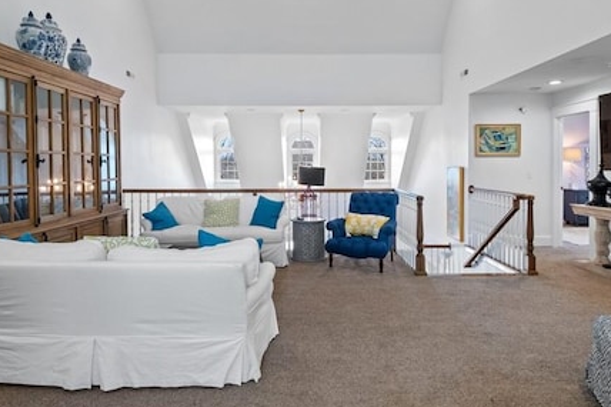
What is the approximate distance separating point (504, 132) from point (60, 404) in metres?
7.18

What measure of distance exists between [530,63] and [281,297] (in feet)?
13.0

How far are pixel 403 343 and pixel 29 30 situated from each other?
4302 millimetres

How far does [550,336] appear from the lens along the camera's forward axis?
3.68 metres

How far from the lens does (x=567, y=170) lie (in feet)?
34.3

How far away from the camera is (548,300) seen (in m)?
4.60

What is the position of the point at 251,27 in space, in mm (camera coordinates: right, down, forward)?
(-968, -3176, 7846)

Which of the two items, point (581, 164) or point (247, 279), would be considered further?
point (581, 164)

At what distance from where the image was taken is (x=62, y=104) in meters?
4.49

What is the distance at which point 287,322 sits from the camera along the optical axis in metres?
3.96

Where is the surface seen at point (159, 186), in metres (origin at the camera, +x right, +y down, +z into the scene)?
(-2.77, -0.34, 8.44)

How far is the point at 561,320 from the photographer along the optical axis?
4044 millimetres

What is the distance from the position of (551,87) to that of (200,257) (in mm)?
6309

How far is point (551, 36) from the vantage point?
4740 millimetres

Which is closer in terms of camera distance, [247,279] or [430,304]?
[247,279]

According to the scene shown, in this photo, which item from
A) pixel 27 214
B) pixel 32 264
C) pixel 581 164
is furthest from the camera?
pixel 581 164

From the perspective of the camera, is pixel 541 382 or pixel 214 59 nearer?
pixel 541 382

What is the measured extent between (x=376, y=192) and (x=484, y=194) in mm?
1930

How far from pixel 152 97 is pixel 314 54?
3.10 m

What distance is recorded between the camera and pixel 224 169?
12.8 metres

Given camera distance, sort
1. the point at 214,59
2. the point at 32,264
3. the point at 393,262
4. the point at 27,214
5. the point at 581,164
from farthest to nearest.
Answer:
the point at 581,164 > the point at 214,59 > the point at 393,262 > the point at 27,214 > the point at 32,264

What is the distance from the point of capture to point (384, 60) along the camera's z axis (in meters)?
8.32

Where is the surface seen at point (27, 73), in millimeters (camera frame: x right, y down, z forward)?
(-2458, -1154, 3872)
